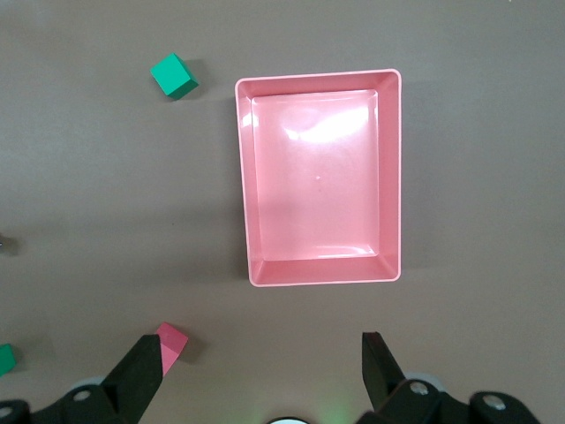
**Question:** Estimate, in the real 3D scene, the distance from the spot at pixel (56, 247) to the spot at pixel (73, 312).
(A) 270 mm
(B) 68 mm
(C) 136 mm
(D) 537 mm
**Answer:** (C)

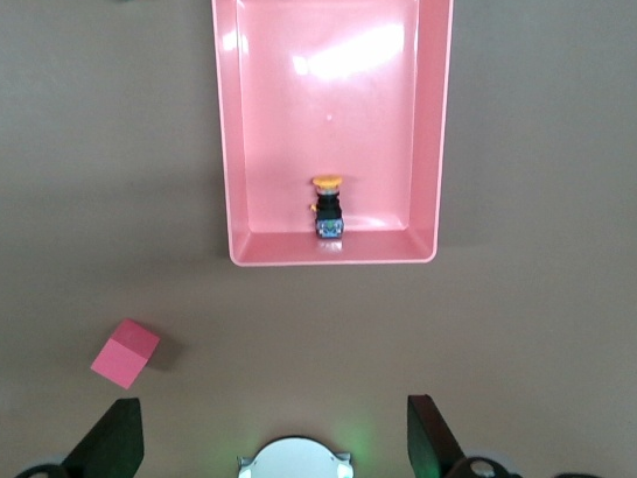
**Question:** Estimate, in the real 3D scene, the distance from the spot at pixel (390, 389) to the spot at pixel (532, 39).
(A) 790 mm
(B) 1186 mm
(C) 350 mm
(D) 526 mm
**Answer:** (D)

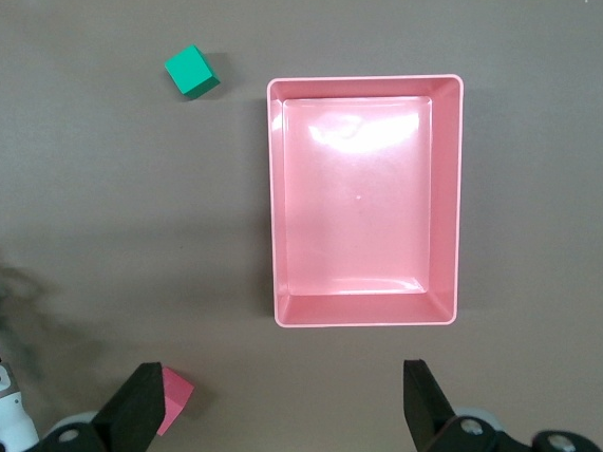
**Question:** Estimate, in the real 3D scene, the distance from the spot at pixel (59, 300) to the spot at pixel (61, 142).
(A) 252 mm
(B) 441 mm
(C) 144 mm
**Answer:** (A)

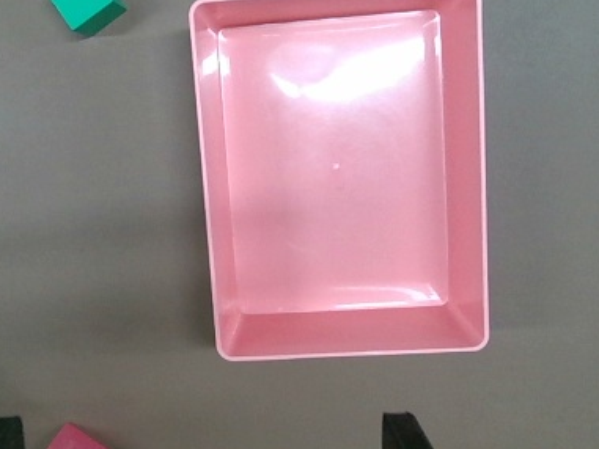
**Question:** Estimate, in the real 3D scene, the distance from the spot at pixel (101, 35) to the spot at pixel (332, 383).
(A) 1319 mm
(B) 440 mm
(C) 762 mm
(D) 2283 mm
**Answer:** (B)

